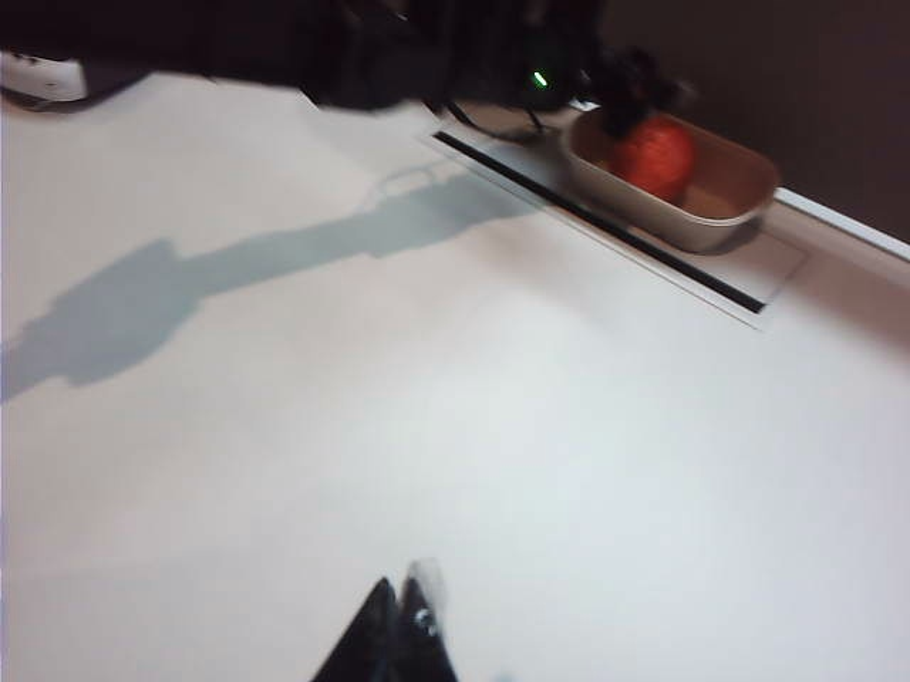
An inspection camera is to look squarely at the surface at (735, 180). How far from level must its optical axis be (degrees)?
23
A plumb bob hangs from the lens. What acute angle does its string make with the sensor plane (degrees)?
51
